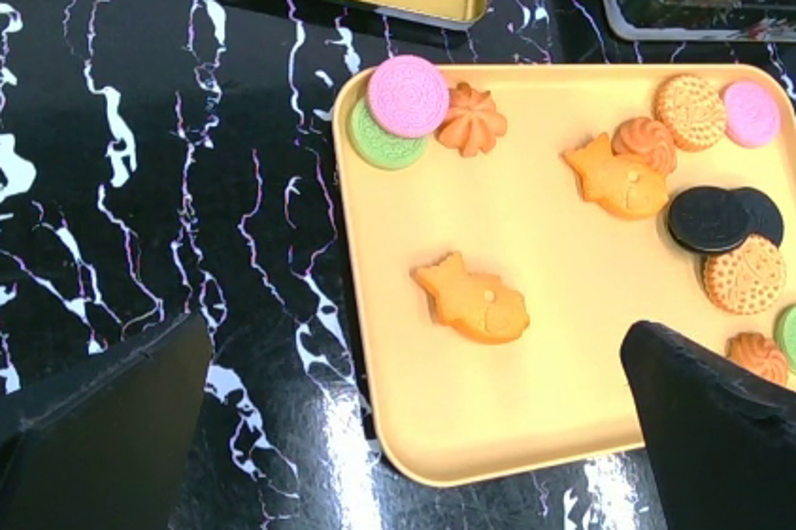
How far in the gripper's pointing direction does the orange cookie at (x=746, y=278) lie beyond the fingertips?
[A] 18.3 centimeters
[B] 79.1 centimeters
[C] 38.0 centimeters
[A] 18.3 centimeters
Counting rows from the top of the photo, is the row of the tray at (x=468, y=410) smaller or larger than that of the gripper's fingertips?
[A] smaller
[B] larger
[B] larger
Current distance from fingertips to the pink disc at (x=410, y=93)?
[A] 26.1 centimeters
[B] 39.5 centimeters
[A] 26.1 centimeters
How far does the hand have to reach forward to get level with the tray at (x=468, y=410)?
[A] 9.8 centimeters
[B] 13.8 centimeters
[A] 9.8 centimeters
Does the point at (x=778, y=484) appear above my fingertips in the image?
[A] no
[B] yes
[A] no
